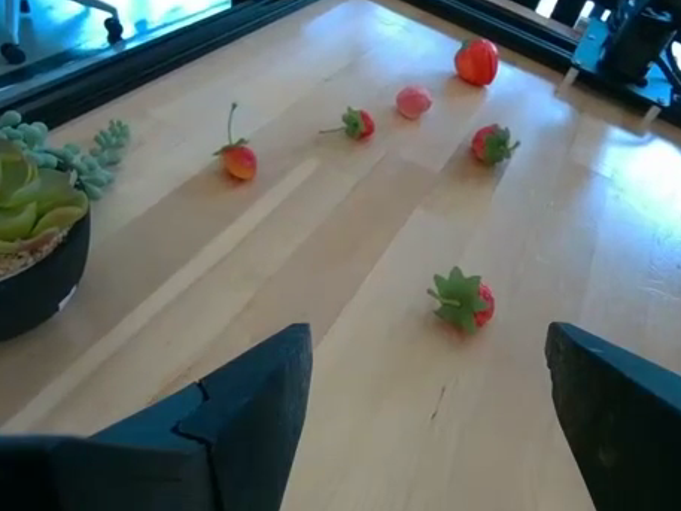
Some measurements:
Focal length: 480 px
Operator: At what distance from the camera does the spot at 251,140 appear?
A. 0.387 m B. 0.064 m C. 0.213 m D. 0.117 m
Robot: A
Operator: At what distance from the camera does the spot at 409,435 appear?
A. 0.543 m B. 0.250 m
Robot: B
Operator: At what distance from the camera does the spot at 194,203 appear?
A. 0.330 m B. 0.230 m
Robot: A
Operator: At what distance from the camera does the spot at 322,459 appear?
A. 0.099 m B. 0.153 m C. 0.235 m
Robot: C
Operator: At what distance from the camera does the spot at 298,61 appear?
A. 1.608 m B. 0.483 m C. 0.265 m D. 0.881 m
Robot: B
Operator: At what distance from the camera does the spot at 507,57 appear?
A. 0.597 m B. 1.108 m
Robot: A
